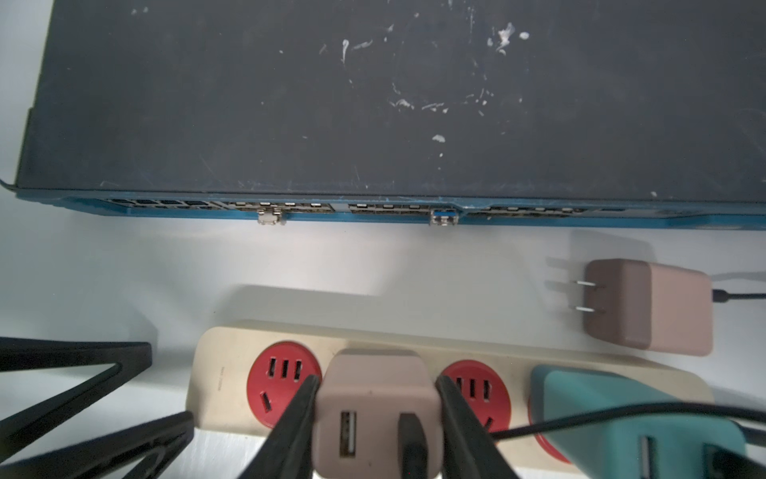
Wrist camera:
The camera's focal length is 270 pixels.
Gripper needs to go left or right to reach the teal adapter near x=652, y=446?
Pretty sure it's right.
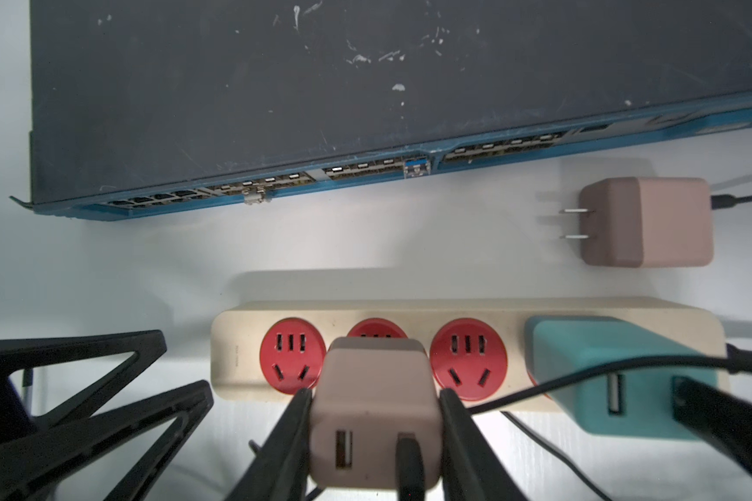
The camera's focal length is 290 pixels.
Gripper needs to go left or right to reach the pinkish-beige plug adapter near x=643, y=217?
Pretty sure it's right.
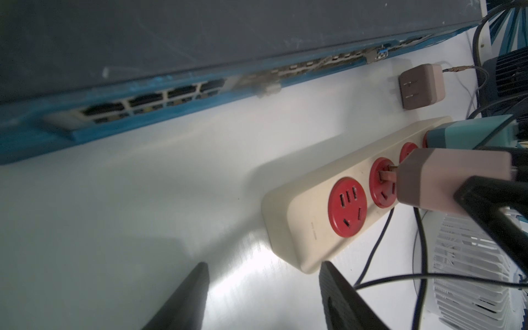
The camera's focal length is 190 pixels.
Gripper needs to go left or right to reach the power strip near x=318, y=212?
Pretty sure it's right.
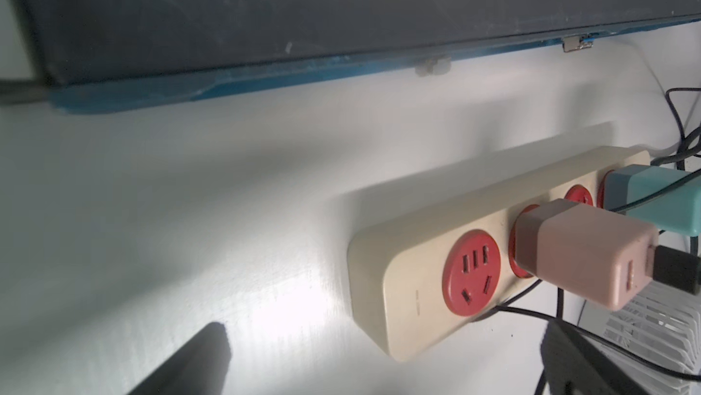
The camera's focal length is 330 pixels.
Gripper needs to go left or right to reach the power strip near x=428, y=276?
Pretty sure it's right.
